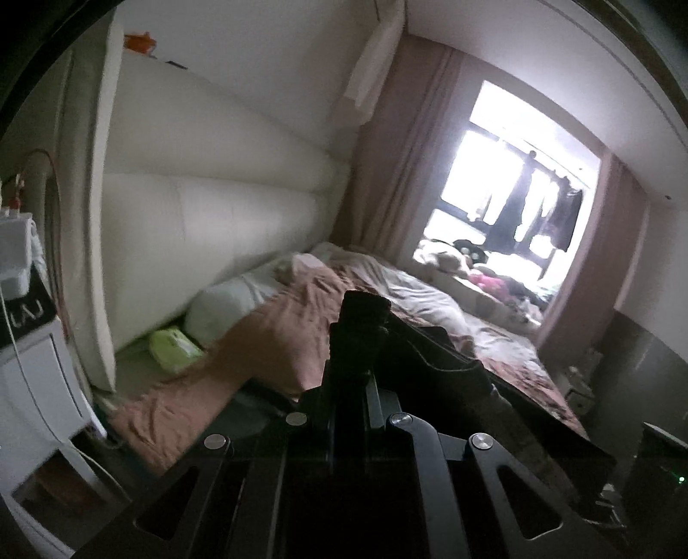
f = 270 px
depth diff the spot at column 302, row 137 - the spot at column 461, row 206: -1.09 m
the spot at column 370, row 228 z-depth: 1.70 m
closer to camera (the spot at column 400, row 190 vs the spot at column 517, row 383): The spot at column 517, row 383
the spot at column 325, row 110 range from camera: 0.98 m
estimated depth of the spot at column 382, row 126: 1.44 m
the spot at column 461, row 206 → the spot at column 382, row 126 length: 1.01 m
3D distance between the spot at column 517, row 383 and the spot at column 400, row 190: 1.33 m
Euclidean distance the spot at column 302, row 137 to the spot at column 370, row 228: 0.85 m
